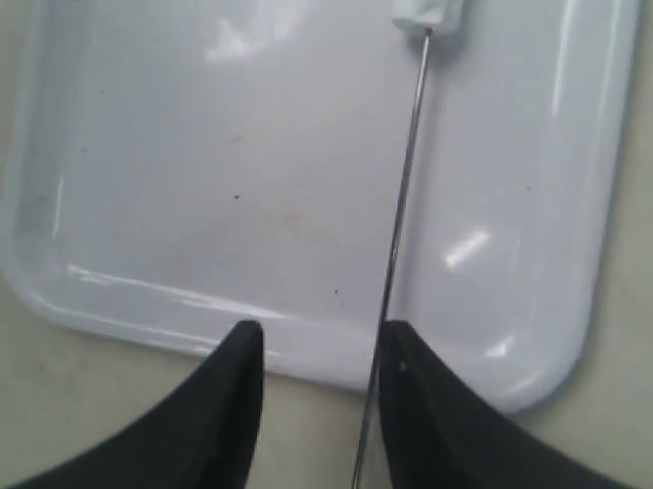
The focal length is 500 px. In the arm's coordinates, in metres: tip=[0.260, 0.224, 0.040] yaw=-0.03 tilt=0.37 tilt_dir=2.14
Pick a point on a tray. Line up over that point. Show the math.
Tray: at (205, 167)
Going straight down, the gripper lands at: (352, 312)
Error right in the picture ≈ -0.054 m
Error up in the picture ≈ 0.047 m
Picture right, in the arm's axes = (cos(yaw), sin(yaw)) = (cos(-0.03), sin(-0.03)) = (1.000, -0.030)
Picture up, in the arm's axes = (-sin(yaw), cos(yaw)) = (0.030, 1.000)
Move = error right × picture right + error up × picture up = -0.054 × (1.000, -0.030) + 0.047 × (0.030, 1.000) = (-0.053, 0.049) m
Goal = tip + move = (0.260, 0.224) + (-0.053, 0.049) = (0.207, 0.273) m
Distance to move = √((-0.053)² + 0.049²) = 0.072 m
Lined up before the move (within 0.02 m)? 0.072 ≥ 0.02, so no
